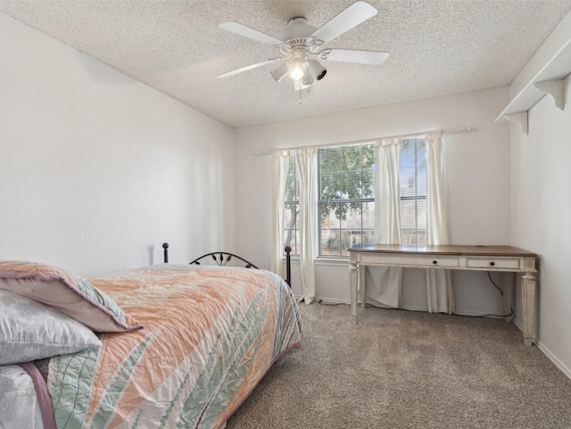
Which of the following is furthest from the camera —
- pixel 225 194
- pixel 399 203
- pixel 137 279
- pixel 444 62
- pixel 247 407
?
pixel 225 194

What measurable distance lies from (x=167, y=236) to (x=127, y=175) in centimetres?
79

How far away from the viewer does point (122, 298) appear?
1.72 metres

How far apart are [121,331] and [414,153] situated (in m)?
3.50

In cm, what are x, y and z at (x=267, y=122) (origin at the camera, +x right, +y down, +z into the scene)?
(-26, -131, 435)

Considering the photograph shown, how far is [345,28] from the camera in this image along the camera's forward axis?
180 centimetres

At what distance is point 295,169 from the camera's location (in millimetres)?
4260

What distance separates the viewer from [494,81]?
10.4ft

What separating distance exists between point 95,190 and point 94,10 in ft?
4.34

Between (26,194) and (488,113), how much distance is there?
14.1 ft

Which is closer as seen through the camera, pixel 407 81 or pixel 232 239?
pixel 407 81

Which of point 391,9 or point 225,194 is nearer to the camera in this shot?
point 391,9

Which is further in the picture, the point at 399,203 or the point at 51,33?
the point at 399,203

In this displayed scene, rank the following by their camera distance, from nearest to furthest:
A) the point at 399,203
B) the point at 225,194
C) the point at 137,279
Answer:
the point at 137,279 → the point at 399,203 → the point at 225,194

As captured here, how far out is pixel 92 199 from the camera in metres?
2.55

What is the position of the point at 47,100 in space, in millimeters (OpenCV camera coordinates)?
(-1747, -832, 2223)

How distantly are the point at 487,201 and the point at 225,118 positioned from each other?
3.34m

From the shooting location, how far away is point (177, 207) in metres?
3.49

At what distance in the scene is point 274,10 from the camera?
2.01 m

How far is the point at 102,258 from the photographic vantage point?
262 centimetres

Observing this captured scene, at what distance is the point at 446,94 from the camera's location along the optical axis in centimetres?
350

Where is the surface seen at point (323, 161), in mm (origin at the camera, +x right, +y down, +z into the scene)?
(515, -721, 4159)

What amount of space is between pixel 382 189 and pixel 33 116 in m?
3.40
